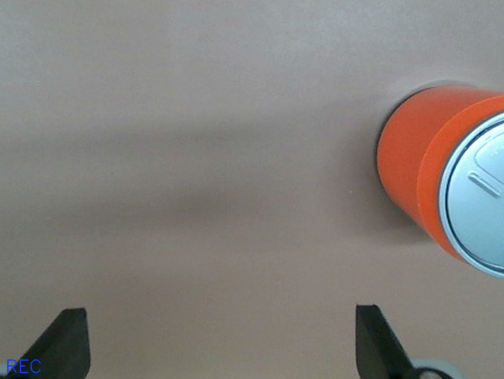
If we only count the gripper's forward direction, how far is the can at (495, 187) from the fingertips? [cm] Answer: Around 24.7cm
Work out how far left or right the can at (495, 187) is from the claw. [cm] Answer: Right 23.5cm
